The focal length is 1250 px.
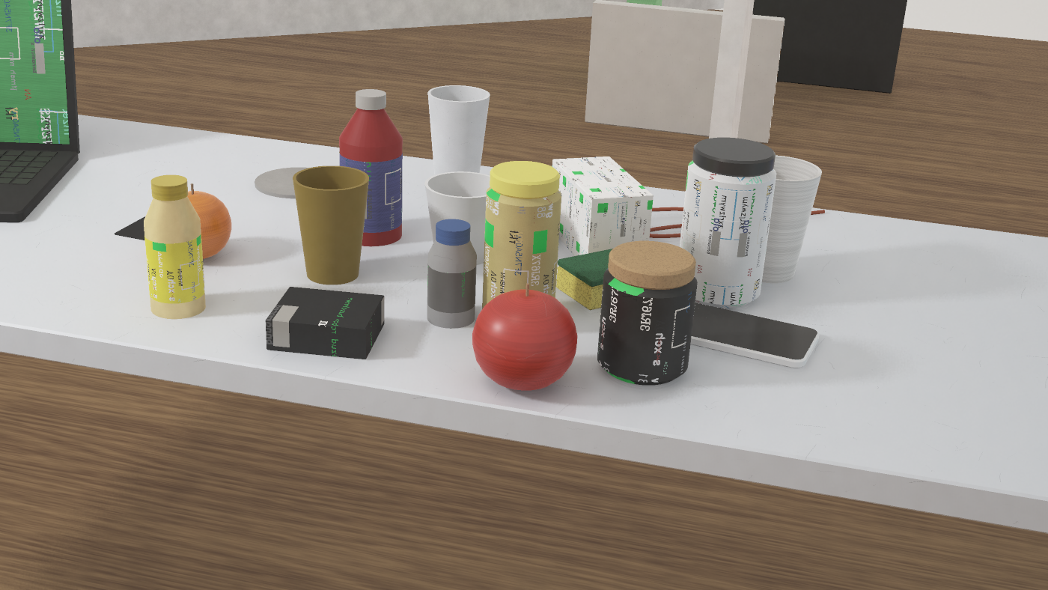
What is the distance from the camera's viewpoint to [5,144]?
144.8cm

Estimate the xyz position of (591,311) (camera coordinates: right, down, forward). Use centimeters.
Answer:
(6.2, 1.5, 114.8)

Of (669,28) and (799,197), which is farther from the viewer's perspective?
(669,28)

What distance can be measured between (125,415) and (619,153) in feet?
6.076

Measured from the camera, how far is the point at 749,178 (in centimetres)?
111.4

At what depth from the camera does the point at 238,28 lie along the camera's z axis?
15.224 ft

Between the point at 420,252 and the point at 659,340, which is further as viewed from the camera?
the point at 420,252

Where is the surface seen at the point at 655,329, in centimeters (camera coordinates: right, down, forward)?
(10.5, 2.8, 99.4)

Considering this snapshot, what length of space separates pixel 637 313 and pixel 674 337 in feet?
0.127

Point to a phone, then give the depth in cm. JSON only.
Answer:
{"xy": [752, 336], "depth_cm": 109.5}

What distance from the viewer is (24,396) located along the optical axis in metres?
2.170

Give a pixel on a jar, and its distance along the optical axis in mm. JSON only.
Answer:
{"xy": [728, 218], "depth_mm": 1124}

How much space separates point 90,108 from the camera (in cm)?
374.2

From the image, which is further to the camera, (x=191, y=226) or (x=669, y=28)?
(x=669, y=28)

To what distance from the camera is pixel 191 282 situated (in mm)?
1085

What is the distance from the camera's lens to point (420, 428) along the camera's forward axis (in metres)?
2.133

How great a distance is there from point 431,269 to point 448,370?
0.104 m

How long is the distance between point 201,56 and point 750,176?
3.598m

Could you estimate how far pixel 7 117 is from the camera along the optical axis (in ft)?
4.721
